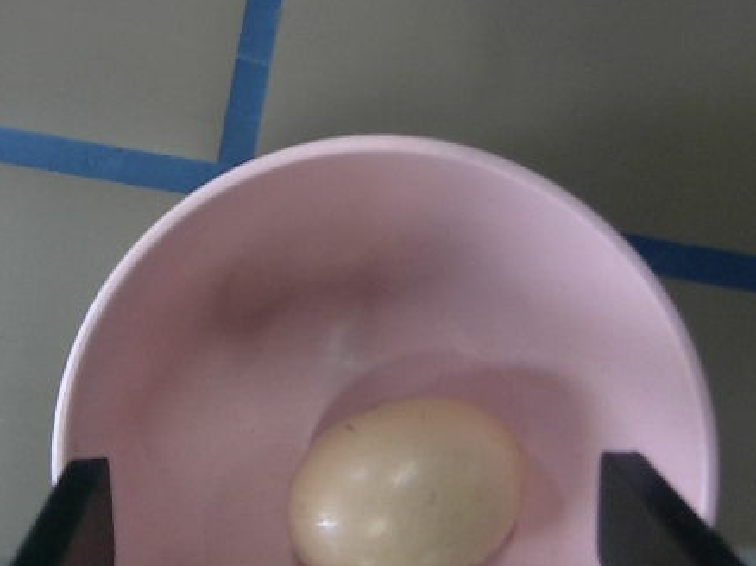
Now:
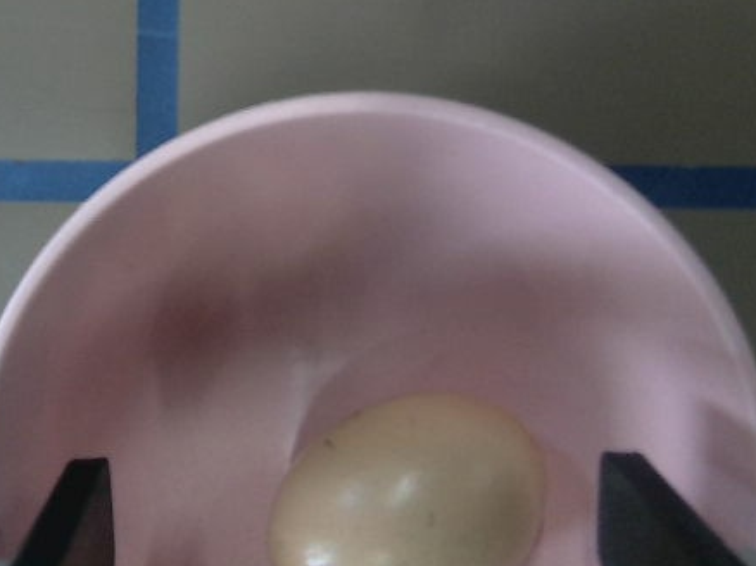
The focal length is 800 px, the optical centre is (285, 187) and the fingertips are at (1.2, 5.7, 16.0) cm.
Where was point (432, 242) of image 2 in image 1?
[460, 272]
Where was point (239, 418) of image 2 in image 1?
[274, 393]
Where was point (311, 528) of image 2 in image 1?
[326, 495]
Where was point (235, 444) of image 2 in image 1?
[268, 414]
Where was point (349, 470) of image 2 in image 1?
[364, 450]
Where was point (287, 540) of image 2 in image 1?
[304, 503]
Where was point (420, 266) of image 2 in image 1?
[446, 291]
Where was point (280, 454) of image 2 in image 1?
[304, 430]
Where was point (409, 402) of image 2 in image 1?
[421, 402]
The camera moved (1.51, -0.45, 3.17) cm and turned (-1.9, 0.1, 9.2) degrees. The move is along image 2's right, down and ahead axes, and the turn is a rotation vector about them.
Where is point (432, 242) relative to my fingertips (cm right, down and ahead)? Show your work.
Same point in image 1: (460, 272)
Lens distortion: small
With the camera's turn undone = (460, 272) rotated by (1.9, -0.1, -9.2) degrees = (467, 217)
Disparity in x = 467 - 432 = 35 px
Pixels from centre = 467 - 285 = 182 px
Depth = (focal length · move right - pixels from centre · move ahead) / disparity = (800 · 1.51 - 182 · 3.17) / 35 = (1208 - 576.94) / 35 = 631.06 / 35 = 18.0 cm
Right of the camera = (x - centre x) · depth / focal length = (432 - 285) · 18.0 / 800 = 3.3 cm
Down from the camera = (y - centre y) · depth / focal length = (242 - 187) · 18.0 / 800 = 1.2 cm
From the fingertips = (right, down, depth) - fingertips = (3.3, 1.2, 18.0) - (1.2, 5.7, 16.0) = (2.1, -4.5, 2.0) cm
Between the fingers? no
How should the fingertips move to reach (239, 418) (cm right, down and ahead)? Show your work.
Same point in image 1: (274, 393)
Lens distortion: small
With the camera's turn undone = (274, 393) rotated by (1.9, -0.1, -9.2) degrees = (303, 364)
Disparity in x = 303 - 239 = 64 px
Pixels from centre = 303 - 285 = 18 px
Depth = (focal length · move right - pixels from centre · move ahead) / disparity = (800 · 1.51 - 18 · 3.17) / 64 = (1208 - 57.06) / 64 = 1150.94 / 64 = 18.0 cm
Right of the camera = (x - centre x) · depth / focal length = (239 - 285) · 18.0 / 800 = -1.0 cm
Down from the camera = (y - centre y) · depth / focal length = (418 - 187) · 18.0 / 800 = 5.2 cm
From the fingertips = (right, down, depth) - fingertips = (-1.0, 5.2, 18.0) - (1.2, 5.7, 16.0) = (-2.2, -0.5, 2.0) cm
Between the fingers? no
